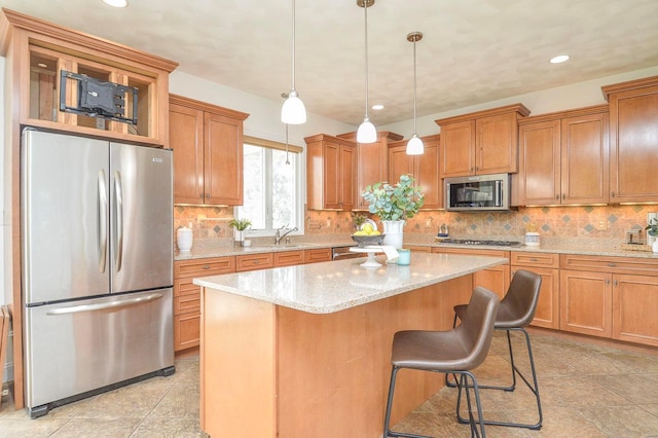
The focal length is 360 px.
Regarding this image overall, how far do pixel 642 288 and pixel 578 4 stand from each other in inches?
99.0

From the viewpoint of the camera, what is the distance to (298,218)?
5.06 m

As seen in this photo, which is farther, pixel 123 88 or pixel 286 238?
pixel 286 238

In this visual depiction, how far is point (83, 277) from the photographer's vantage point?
7.95 ft

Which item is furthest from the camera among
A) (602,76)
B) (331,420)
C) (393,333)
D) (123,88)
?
(602,76)

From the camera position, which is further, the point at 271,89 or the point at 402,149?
the point at 402,149

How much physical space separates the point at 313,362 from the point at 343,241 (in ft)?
12.0

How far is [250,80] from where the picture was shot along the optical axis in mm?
3998

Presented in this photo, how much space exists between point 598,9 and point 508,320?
7.73 feet

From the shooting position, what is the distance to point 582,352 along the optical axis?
334 centimetres

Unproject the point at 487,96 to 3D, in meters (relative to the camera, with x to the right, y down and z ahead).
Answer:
(1.99, -1.54, 4.54)

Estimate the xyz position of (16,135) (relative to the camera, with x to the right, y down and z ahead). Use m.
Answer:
(-1.97, -0.53, 2.28)

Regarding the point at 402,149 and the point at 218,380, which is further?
the point at 402,149

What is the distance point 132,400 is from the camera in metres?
2.46

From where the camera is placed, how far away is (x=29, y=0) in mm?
2510

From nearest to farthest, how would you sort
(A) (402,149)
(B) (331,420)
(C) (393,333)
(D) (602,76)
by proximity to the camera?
(B) (331,420), (C) (393,333), (D) (602,76), (A) (402,149)

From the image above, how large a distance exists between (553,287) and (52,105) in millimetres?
4853

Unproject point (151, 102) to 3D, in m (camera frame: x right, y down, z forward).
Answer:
(-1.45, -0.95, 2.96)

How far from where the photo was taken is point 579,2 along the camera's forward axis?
255cm

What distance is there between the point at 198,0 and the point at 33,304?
7.45ft

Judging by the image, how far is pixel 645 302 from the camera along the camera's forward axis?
329 centimetres

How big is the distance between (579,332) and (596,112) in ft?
7.43

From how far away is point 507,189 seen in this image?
4.31 m
